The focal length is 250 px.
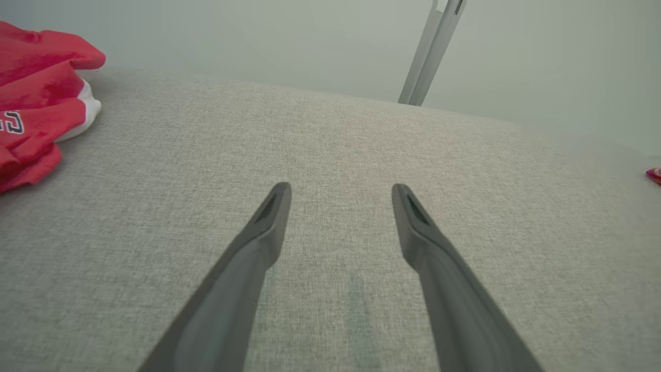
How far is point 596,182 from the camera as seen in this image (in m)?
0.27

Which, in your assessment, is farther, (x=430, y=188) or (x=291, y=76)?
(x=291, y=76)

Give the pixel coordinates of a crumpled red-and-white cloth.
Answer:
[35,104]

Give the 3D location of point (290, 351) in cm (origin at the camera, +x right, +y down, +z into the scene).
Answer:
(-1.8, 7.8, 11.1)

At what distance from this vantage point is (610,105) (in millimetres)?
697

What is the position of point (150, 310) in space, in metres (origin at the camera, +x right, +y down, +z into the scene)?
(-0.083, 0.062, 0.112)

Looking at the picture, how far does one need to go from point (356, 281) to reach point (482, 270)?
0.08 m

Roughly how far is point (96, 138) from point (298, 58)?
0.49m

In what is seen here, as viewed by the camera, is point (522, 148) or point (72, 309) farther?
point (522, 148)

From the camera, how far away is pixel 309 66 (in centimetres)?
60.5

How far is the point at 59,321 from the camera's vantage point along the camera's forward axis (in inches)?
3.99

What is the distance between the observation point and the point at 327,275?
138 mm

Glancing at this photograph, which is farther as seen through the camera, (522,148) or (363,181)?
(522,148)

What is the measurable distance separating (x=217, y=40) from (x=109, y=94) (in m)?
0.39

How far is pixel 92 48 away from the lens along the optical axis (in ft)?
0.74

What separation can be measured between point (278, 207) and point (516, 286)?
15.9 cm

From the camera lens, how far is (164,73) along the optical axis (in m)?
0.30

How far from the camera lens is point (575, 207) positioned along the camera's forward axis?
0.22 m
